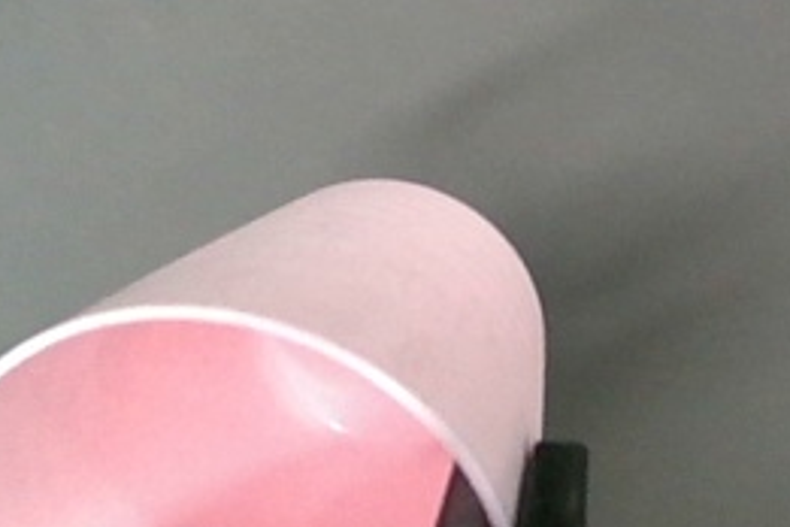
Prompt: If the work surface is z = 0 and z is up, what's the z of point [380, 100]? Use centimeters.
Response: Measured up from the work surface, point [380, 100] is at 0.0 centimeters.

